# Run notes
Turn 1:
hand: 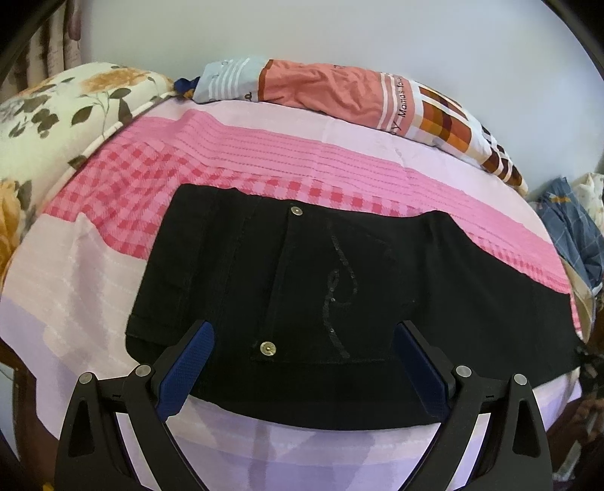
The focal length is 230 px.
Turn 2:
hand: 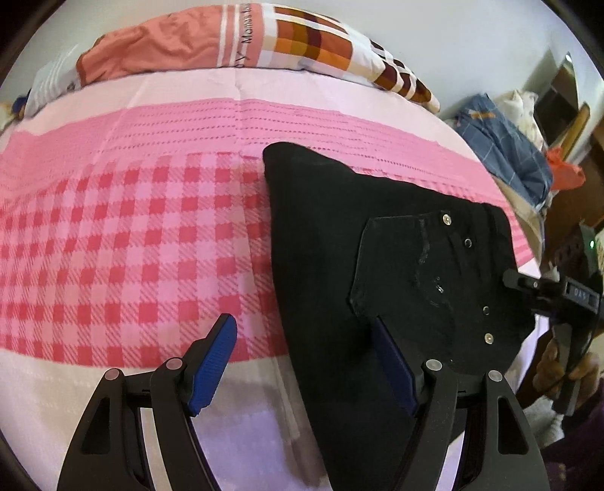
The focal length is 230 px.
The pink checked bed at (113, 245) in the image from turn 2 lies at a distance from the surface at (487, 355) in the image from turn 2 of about 289 mm.
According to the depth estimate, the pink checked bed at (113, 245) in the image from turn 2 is 120 mm from the camera.
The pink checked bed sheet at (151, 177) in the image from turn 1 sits 239 mm from the camera.
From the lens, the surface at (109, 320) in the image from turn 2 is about 100 mm away.
